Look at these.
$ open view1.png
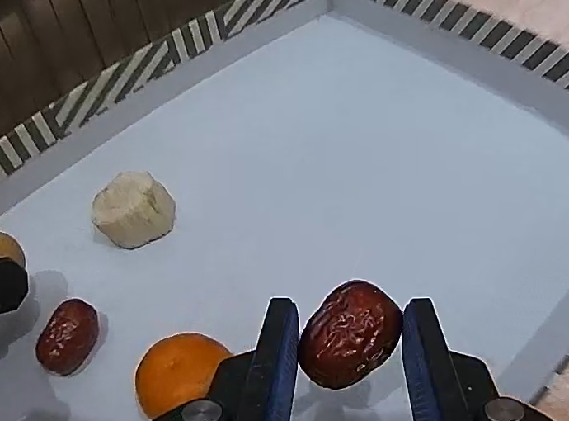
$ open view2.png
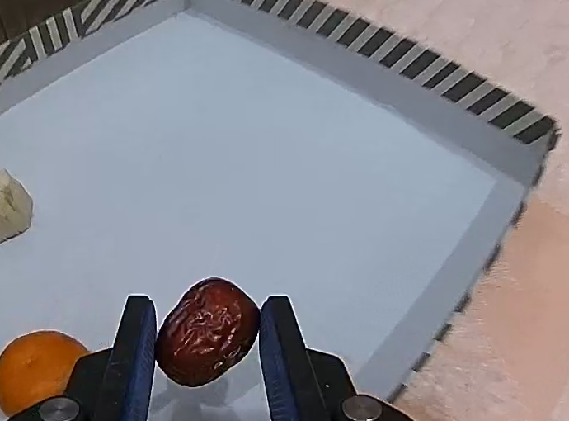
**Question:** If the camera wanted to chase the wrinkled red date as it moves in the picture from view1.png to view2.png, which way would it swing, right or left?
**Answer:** left

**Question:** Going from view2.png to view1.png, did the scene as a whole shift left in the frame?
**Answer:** no

